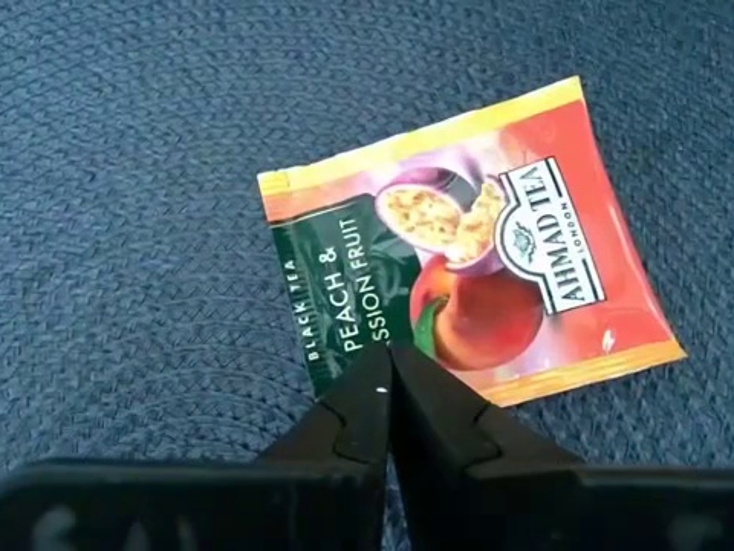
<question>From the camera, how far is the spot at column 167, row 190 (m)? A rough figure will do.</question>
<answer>0.10m</answer>
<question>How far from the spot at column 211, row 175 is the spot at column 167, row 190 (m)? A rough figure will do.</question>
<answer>0.01m</answer>
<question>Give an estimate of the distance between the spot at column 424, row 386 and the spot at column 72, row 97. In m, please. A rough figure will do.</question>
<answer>0.10m</answer>
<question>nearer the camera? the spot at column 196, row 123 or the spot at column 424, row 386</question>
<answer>The spot at column 424, row 386</answer>
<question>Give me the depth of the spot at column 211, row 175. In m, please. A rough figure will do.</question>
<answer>0.11m</answer>
